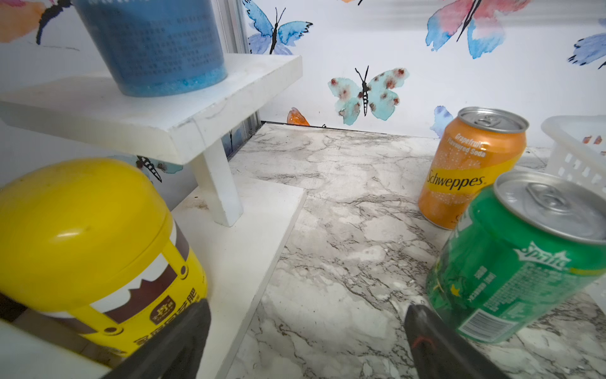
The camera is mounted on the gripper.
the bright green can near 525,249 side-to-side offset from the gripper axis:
4.4 inches right.
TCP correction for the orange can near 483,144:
6.0 inches right and 1.6 inches up.
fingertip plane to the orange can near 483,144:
4.7 inches.
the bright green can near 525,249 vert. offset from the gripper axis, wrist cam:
0.6 inches up.
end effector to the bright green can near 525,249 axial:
0.9 inches.
